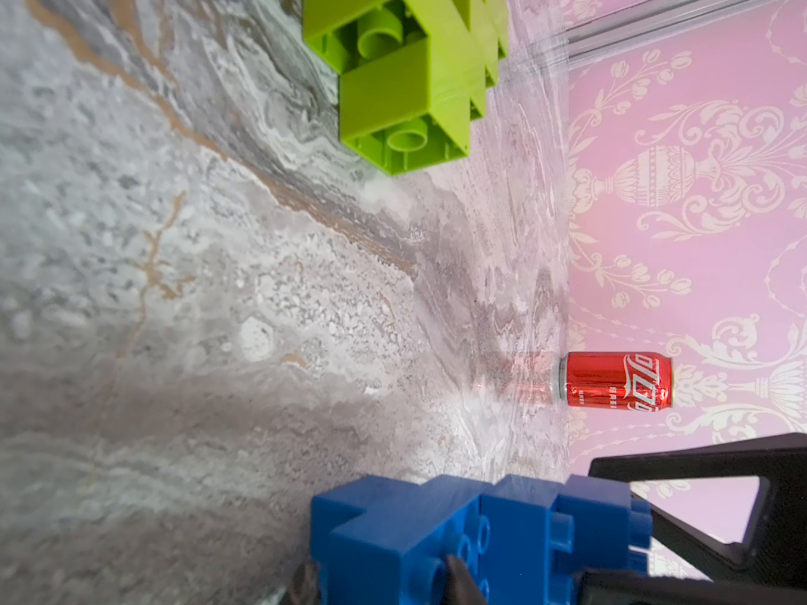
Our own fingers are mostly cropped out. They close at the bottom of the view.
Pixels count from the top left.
Vertically, in the gripper's view, how far is the lime-green lego assembly at column 415, row 55 from the jaws' center line?
=> Roughly 10.6 centimetres up.
For the next grasp on the stepped blue lego assembly at column 526, row 531, shift left or shift right?
=> From what I can see, right.
what's the side-to-side gap from the fingers to the lime-green lego assembly at column 415, row 55
=> For the lime-green lego assembly at column 415, row 55: 0.9 centimetres to the right.
